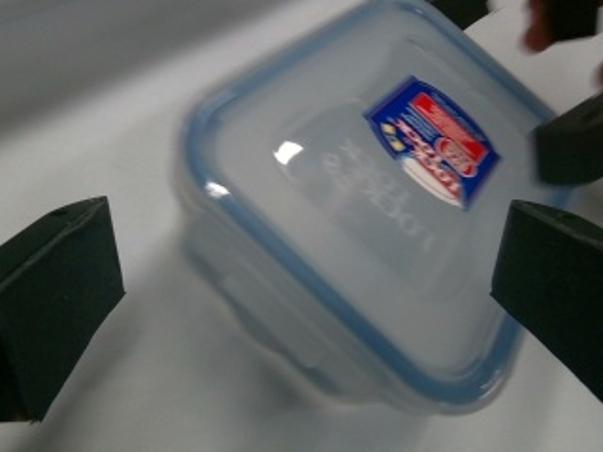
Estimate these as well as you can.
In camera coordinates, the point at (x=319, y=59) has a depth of 0.12 meters.
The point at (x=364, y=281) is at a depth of 0.09 meters.
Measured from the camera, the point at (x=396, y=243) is 0.10 meters away.
